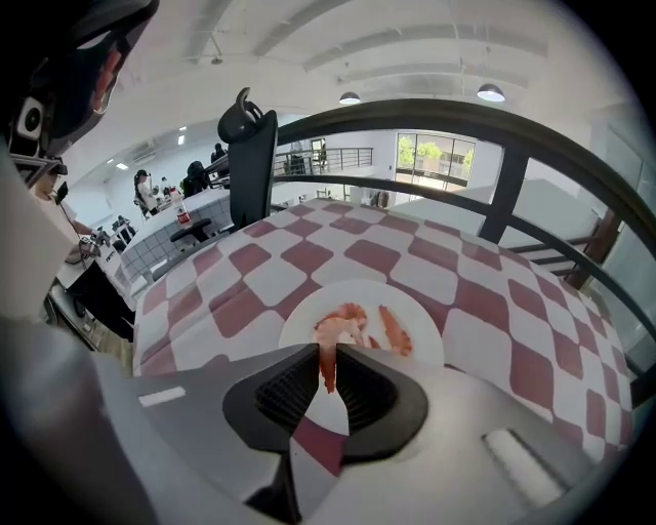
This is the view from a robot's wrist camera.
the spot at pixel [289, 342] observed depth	135 mm
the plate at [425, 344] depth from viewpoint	118 mm
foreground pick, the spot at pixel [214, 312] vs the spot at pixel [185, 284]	The spot at pixel [214, 312]
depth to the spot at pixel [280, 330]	154 mm
